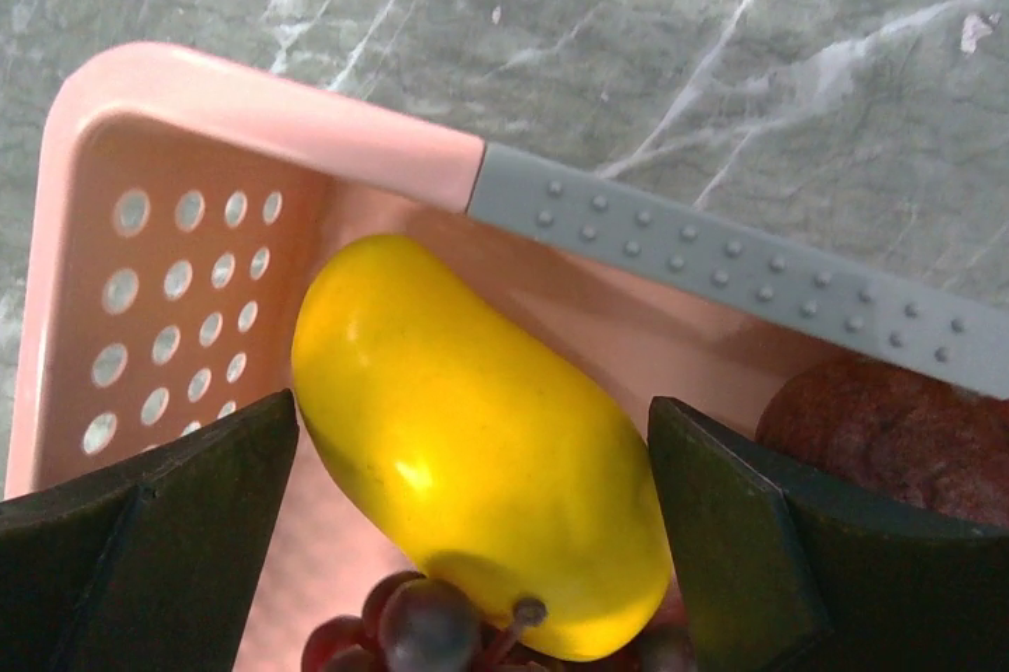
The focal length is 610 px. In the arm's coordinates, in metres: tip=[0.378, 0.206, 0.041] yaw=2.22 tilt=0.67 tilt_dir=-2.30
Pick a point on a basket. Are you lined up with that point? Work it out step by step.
Basket: pixel (223, 171)
Where the gripper would land if it went straight down: (472, 409)
Gap right in the picture ≈ -0.045 m
Gap up in the picture ≈ 0.056 m
Picture right, in the arm's axes = (cos(yaw), sin(yaw)) = (cos(2.22), sin(2.22)) = (-0.605, 0.797)
Picture up, in the arm's axes = (-sin(yaw), cos(yaw)) = (-0.797, -0.605)
Move = gap right · picture right + gap up · picture up = -0.045 · (-0.605, 0.797) + 0.056 · (-0.797, -0.605) = (-0.017, -0.070) m
Target = tip + move = (0.378, 0.206) + (-0.017, -0.070) = (0.361, 0.136) m
Length of the move = √((-0.017)² + (-0.070)²) = 0.072 m
Lined up (within 0.02 m)? 0.072 ≥ 0.02, so no
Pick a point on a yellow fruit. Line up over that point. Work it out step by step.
Yellow fruit: pixel (482, 448)
Where the gripper would land if it went straight down: (472, 409)
Gap right in the picture ≈ 0.008 m
Gap up in the picture ≈ 0.000 m
Picture right, in the arm's axes = (cos(yaw), sin(yaw)) = (cos(2.22), sin(2.22)) = (-0.605, 0.797)
Picture up, in the arm's axes = (-sin(yaw), cos(yaw)) = (-0.797, -0.605)
Move = gap right · picture right + gap up · picture up = 0.008 · (-0.605, 0.797) + 0.000 · (-0.797, -0.605) = (-0.005, 0.006) m
Target = tip + move = (0.378, 0.206) + (-0.005, 0.006) = (0.373, 0.212) m
Length of the move = √((-0.005)² + 0.006²) = 0.008 m
Lined up before the move (within 0.02 m)? 0.008 < 0.02, so yes
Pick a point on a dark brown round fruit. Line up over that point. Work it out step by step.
Dark brown round fruit: pixel (875, 423)
Where the gripper would land if it went straight down: (472, 409)
Gap right in the picture ≈ 0.088 m
Gap up in the picture ≈ 0.005 m (measured in the arm's xy plane; from this camera angle, the point appears below the landing spot)
Picture right, in the arm's axes = (cos(yaw), sin(yaw)) = (cos(2.22), sin(2.22)) = (-0.605, 0.797)
Picture up, in the arm's axes = (-sin(yaw), cos(yaw)) = (-0.797, -0.605)
Move = gap right · picture right + gap up · picture up = 0.088 · (-0.605, 0.797) + 0.005 · (-0.797, -0.605) = (-0.057, 0.067) m
Target = tip + move = (0.378, 0.206) + (-0.057, 0.067) = (0.321, 0.273) m
Length of the move = √((-0.057)² + 0.067²) = 0.088 m
Lined up before the move (within 0.02 m)? 0.088 ≥ 0.02, so no
